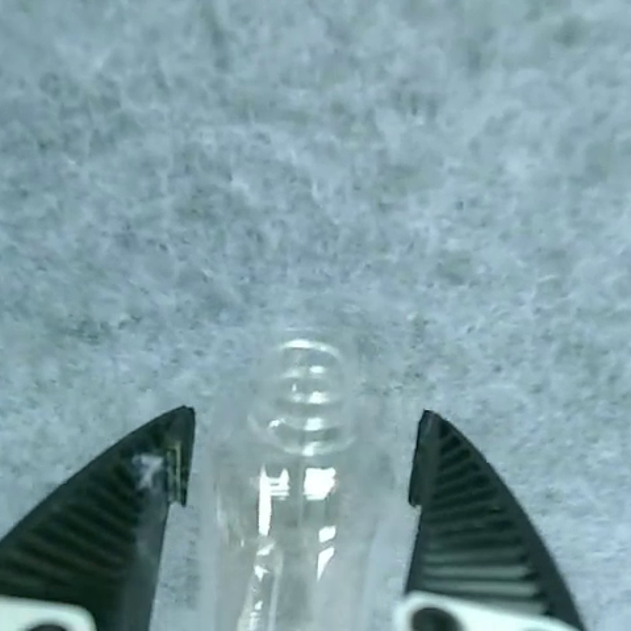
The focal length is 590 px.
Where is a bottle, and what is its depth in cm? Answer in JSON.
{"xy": [303, 480], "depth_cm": 14.4}
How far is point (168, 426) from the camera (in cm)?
11.4
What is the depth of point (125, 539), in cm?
9.1
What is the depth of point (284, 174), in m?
0.12
